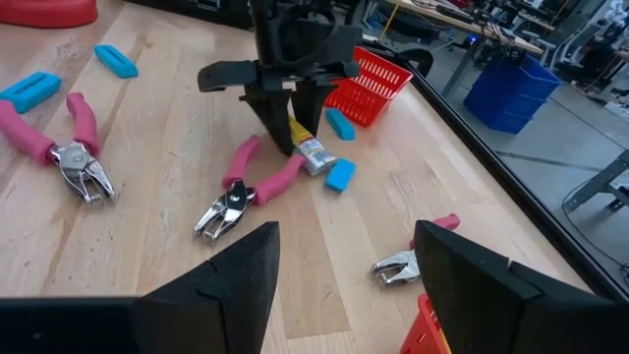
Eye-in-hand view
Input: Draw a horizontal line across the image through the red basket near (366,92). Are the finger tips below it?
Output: Yes
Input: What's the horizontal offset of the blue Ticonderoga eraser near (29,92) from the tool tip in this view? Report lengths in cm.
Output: left by 27
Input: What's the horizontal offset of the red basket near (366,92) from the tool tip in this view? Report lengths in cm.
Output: right by 5
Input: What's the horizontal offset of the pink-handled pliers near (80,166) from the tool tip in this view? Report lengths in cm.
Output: left by 19
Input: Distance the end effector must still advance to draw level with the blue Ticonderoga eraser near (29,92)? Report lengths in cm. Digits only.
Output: 20
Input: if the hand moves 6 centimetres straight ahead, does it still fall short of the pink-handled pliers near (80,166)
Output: Yes
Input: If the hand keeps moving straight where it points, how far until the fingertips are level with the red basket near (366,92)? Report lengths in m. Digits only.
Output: 0.33
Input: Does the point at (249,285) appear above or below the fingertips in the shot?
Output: Below
